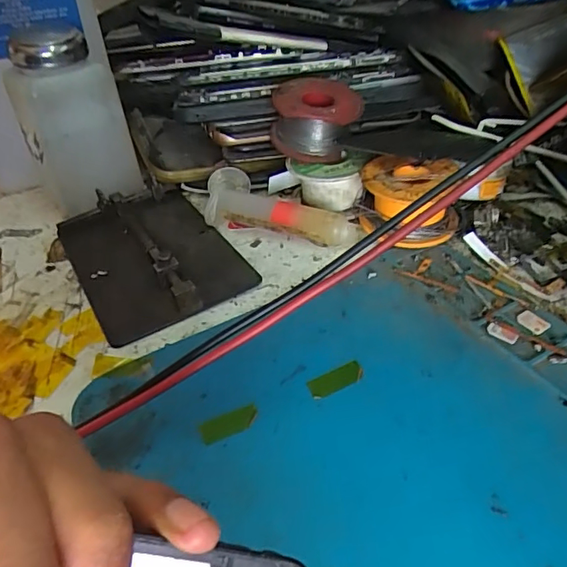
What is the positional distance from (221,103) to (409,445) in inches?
9.59

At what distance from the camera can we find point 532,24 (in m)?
0.33

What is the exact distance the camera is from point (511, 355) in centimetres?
21.1

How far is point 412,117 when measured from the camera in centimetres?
33.4

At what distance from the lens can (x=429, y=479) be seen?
6.91 inches

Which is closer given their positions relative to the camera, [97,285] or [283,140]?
[97,285]

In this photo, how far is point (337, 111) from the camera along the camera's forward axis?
28.7 cm

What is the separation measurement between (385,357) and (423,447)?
43mm

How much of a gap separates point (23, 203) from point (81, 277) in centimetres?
11.0

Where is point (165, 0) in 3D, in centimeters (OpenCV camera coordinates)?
(-8.9, -21.2, 38.3)

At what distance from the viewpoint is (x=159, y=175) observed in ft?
1.06

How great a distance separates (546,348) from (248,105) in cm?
22.4

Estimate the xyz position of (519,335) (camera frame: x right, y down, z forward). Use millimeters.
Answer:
(101, 22, 218)

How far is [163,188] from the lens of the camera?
0.33 meters

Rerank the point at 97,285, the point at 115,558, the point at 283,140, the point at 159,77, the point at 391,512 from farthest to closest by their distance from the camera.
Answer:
the point at 159,77, the point at 283,140, the point at 97,285, the point at 391,512, the point at 115,558

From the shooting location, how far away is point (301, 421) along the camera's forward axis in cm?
19.3

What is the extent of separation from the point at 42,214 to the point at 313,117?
7.37 inches

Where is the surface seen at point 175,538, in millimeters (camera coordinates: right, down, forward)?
(-21, 50, 101)

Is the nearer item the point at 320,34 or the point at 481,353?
the point at 481,353

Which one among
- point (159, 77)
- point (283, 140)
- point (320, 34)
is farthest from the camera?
point (159, 77)

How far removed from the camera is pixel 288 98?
29.1 centimetres

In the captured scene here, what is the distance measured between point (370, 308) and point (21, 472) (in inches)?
6.77

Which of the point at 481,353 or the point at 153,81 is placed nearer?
the point at 481,353
